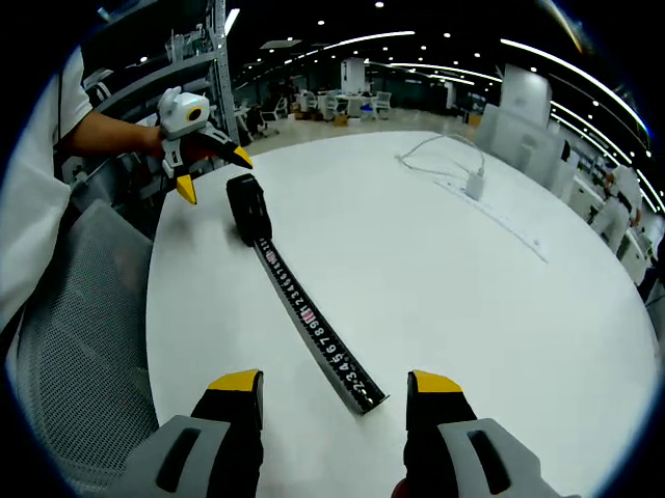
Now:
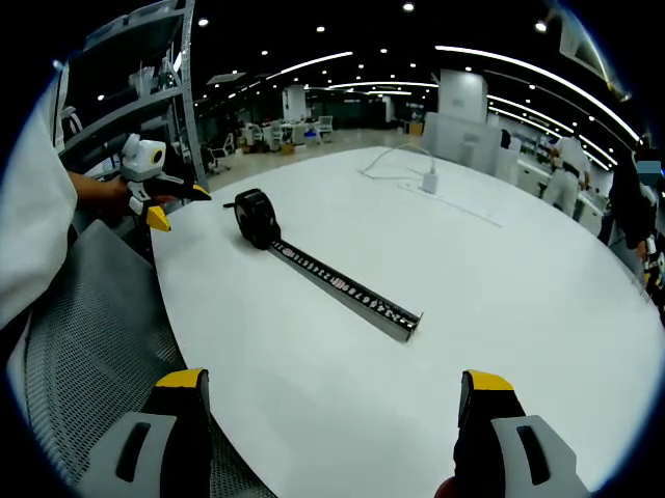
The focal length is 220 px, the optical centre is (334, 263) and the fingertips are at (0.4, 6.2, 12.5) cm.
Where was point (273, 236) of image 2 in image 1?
[263, 231]
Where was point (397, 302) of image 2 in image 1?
[365, 366]
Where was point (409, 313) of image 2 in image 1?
[376, 386]
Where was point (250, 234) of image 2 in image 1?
[239, 225]
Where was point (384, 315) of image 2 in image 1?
[344, 379]
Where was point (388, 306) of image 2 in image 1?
[353, 367]
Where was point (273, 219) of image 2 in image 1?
[263, 210]
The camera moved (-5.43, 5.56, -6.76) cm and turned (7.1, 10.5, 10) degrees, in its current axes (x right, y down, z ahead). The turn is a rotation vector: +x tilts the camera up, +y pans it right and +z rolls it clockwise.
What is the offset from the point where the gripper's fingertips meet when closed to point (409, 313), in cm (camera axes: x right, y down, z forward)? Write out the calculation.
Match in image 1: (376, 386)
Lens distortion: too large to triangulate
Depth by eye ≈ 21.0 cm
Right of the camera ≈ 7.6 cm
Down from the camera ≈ 5.1 cm
From the fingertips = (right, down, depth) - fingertips = (7.6, 5.1, 21.0) - (0.4, 6.2, 12.5) = (7.2, -1.1, 8.5) cm
Between the fingers? no
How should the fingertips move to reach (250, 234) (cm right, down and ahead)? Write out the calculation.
Match in image 1: (239, 225)
Lens distortion: small
Corrected for the turn = (239, 225) rotated by (-7.1, -10.5, -10) degrees = (184, 272)
Shift in x = 184 - 250 = -66 px
Pixels from centre = 184 - 334 = -150 px
Depth = (focal length * move right - pixels from centre * move ahead) / shift = (220 * (-5.43) - (-150) * (-6.76)) / (-66) = (-1194.6 - 1014) / (-66) = -2208.6 / (-66) = 33.5 cm
Right of the camera ≈ -13.5 cm
Down from the camera ≈ -4.5 cm
From the fingertips = (right, down, depth) - fingertips = (-13.5, -4.5, 33.5) - (0.4, 6.2, 12.5) = (-13.9, -10.7, 21.0) cm
Between the fingers? no
